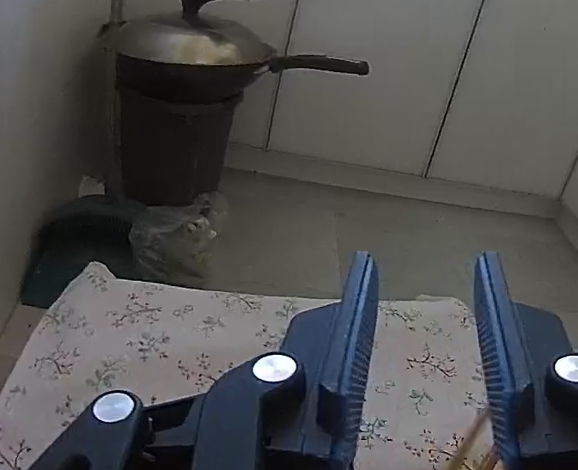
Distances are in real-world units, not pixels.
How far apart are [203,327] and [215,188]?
0.605 metres

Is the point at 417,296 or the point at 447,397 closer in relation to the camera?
the point at 447,397

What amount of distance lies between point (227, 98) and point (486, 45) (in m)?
0.609

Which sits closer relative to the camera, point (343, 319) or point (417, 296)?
point (343, 319)

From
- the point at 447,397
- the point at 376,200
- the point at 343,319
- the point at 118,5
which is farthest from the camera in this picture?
the point at 376,200

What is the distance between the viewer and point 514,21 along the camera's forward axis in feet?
3.437

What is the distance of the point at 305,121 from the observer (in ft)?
4.015

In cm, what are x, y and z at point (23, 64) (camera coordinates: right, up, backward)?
(-41.6, 22.8, -70.3)

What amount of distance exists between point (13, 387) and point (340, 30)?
951 millimetres

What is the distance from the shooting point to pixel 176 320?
0.533 metres

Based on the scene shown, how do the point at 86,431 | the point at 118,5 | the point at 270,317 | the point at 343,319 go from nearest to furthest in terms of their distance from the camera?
the point at 86,431 < the point at 343,319 < the point at 270,317 < the point at 118,5

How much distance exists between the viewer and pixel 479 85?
3.764 ft

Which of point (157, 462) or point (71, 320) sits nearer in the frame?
point (157, 462)

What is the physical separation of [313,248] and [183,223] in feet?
1.259

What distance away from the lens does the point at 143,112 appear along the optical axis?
930 millimetres

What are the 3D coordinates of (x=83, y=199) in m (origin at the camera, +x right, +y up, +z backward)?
(-0.396, 0.051, -0.961)

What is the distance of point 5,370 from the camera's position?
0.732 m

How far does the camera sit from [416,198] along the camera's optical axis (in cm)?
135.2

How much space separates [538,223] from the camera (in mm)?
1358

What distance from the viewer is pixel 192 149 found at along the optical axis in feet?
3.198

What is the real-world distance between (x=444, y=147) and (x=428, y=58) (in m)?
0.238

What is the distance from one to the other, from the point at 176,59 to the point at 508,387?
83.4cm

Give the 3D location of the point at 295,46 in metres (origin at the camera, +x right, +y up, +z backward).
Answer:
(0.006, 0.406, -1.110)
